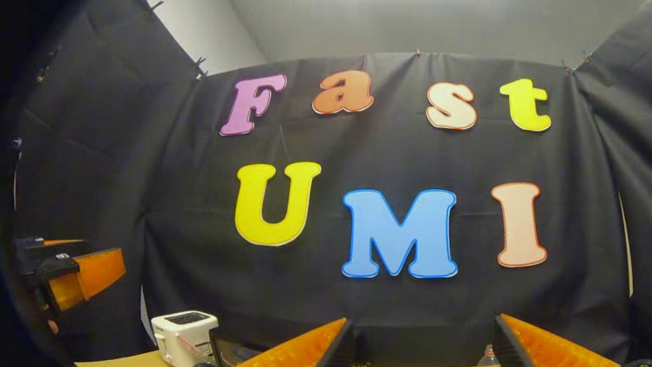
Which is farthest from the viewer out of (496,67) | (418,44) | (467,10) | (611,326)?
(418,44)

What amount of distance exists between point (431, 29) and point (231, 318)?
277.6 centimetres

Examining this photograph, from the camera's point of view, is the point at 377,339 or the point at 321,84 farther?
the point at 321,84

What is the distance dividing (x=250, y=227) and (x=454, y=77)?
99.4 cm

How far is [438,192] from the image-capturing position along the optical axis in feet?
2.57

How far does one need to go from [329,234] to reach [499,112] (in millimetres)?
776

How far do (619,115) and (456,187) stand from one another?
2.375 feet

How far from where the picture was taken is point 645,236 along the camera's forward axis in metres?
0.39

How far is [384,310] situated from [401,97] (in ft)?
2.71

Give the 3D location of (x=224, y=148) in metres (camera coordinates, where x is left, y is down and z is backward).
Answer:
(0.427, -0.162, -1.086)

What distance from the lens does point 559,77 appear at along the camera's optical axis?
83.7 cm

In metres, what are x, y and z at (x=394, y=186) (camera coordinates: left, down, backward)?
(-0.207, 0.012, -0.830)

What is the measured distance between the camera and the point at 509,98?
863 mm

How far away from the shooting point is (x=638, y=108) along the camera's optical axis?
44.6 centimetres

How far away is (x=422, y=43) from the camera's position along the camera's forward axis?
2.31 meters

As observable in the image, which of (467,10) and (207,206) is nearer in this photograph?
(207,206)

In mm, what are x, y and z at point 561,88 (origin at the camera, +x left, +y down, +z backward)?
(-945, -509, -807)

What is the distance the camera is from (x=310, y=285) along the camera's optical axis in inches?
31.57

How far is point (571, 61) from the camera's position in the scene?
36.17 inches

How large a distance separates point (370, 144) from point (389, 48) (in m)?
2.16

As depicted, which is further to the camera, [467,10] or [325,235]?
[467,10]

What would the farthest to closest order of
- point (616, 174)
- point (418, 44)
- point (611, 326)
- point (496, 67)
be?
point (418, 44) > point (496, 67) > point (616, 174) > point (611, 326)

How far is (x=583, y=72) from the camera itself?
2.439ft
